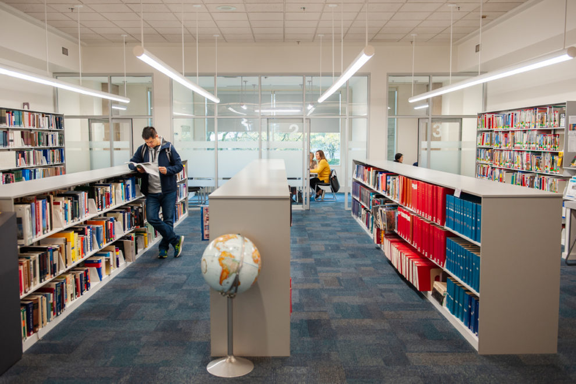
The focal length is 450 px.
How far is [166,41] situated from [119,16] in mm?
2122

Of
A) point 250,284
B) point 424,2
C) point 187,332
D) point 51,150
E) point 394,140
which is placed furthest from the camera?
point 394,140

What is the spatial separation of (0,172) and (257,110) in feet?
17.1

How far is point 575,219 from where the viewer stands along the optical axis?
219 inches

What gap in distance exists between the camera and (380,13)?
7.64 metres

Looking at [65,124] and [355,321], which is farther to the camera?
[65,124]

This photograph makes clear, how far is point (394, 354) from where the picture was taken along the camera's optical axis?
3170 millimetres

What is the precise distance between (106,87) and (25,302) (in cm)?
799

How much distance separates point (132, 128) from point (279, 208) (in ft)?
27.1

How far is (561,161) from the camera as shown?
20.9ft

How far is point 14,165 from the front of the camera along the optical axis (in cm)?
764

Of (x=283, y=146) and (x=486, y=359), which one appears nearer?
(x=486, y=359)

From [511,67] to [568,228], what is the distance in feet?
7.13

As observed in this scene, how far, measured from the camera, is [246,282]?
2.70 metres

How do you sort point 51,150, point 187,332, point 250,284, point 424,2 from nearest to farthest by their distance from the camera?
1. point 250,284
2. point 187,332
3. point 424,2
4. point 51,150

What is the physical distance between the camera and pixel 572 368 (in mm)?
2928

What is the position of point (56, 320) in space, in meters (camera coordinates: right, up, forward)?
(-1.90, -1.05, 3.66)

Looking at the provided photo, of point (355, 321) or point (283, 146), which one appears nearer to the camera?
point (355, 321)

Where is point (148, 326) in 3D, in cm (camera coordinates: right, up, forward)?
(-114, -110, 365)

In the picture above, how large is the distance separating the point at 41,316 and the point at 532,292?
3588mm

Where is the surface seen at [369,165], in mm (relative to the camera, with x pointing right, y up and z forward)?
(1454, 479, 7996)

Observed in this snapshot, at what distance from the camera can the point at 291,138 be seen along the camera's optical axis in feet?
34.0

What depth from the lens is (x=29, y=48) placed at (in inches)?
313
